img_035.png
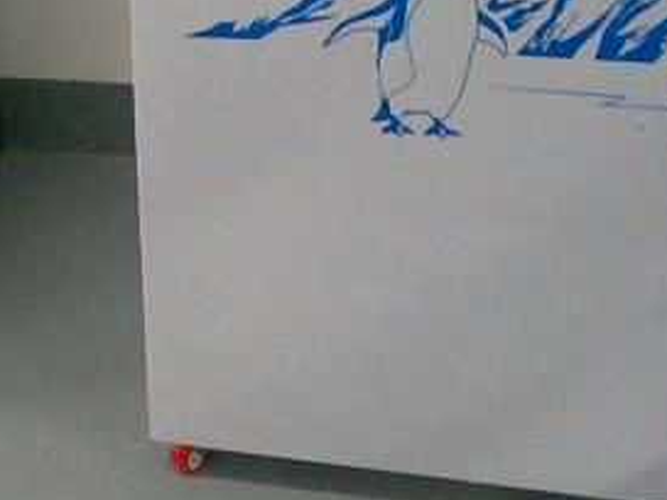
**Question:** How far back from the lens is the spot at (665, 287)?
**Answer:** 60.5 cm

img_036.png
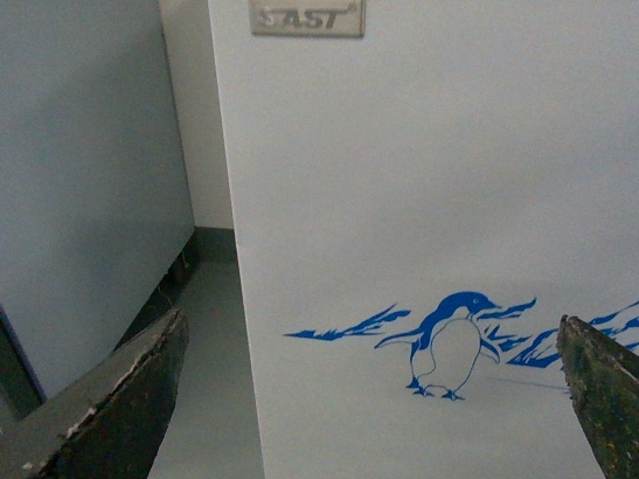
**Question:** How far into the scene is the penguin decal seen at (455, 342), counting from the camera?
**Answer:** 38.3 cm

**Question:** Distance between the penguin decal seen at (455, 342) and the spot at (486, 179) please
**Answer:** 14.8 cm

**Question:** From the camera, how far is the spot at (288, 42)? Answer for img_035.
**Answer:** 55.2 cm

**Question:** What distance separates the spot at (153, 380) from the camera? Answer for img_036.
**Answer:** 8.4 cm

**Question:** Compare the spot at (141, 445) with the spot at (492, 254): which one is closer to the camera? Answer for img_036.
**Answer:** the spot at (141, 445)

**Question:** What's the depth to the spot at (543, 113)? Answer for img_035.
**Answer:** 55.8 cm

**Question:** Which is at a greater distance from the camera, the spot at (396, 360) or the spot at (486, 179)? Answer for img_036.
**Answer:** the spot at (396, 360)

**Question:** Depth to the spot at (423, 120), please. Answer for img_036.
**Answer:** 29.3 cm

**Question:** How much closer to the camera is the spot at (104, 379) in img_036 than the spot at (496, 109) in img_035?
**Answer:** 48.2 cm

